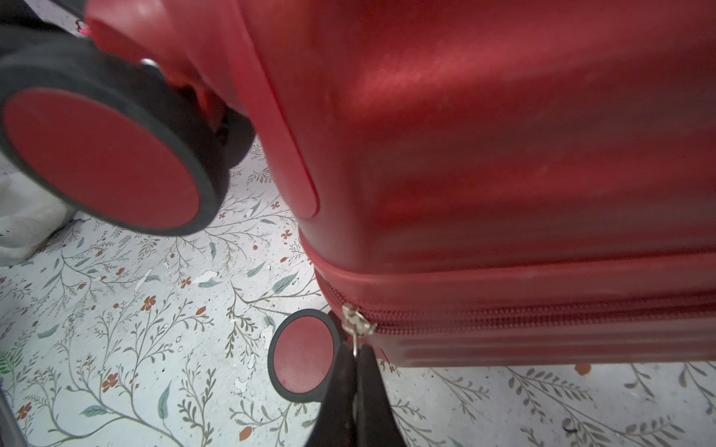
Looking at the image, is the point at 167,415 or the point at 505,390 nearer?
the point at 505,390

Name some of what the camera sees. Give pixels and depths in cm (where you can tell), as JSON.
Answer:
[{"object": "zippers", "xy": [504, 322]}, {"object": "wheel", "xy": [303, 354], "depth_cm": 20.5}]

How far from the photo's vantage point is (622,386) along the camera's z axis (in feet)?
0.520

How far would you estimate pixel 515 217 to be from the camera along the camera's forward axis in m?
0.063

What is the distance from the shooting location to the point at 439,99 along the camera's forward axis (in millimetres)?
49

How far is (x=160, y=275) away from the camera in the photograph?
12.59 inches

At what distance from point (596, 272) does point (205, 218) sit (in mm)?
120

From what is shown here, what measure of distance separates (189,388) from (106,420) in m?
0.079

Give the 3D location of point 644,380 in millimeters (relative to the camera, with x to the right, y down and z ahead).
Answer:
(183, 95, 158)

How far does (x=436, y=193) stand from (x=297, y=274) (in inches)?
9.22

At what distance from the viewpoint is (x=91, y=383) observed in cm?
24.9

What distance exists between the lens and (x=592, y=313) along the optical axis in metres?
0.091

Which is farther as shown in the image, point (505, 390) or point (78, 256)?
point (78, 256)

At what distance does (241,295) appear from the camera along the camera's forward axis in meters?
0.272

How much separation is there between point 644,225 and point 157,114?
12.1 cm

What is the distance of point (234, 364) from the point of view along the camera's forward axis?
0.227 metres

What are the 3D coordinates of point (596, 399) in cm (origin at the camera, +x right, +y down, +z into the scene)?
(15.3, 10.5, 15.7)

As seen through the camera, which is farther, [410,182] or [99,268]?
[99,268]
